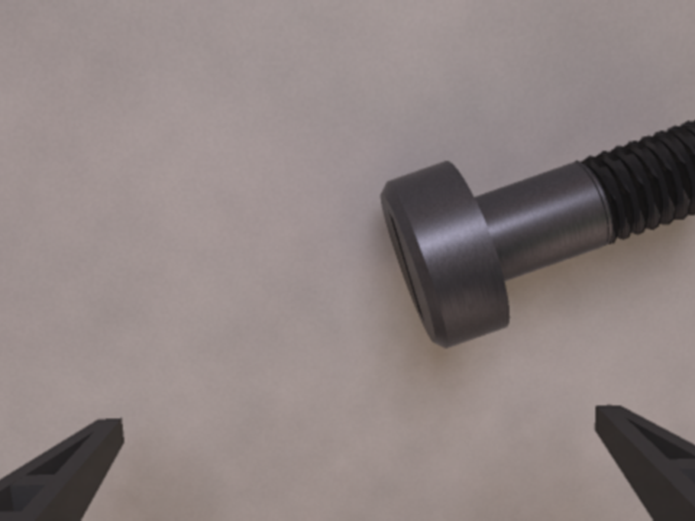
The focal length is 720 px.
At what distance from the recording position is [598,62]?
0.534ft

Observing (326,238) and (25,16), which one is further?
(326,238)

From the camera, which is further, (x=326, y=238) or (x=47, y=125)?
(x=326, y=238)

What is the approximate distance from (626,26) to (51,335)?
0.149 metres

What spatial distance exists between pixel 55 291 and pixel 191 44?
0.065 meters

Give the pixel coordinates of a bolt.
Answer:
(561, 213)

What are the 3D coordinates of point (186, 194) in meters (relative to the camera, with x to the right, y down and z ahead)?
(-0.036, -0.015, 0.160)

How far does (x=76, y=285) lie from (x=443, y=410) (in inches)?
3.96

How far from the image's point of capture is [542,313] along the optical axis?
189 mm

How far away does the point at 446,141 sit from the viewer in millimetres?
165

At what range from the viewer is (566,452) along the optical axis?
21.0 cm

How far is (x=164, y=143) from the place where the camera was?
0.155 meters

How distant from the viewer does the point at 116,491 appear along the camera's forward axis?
0.190 metres

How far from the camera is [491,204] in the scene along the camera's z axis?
148mm

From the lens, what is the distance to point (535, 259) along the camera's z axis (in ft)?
0.487

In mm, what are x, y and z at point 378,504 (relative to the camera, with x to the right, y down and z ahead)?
(9, 70, 207)

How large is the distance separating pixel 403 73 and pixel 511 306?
67mm
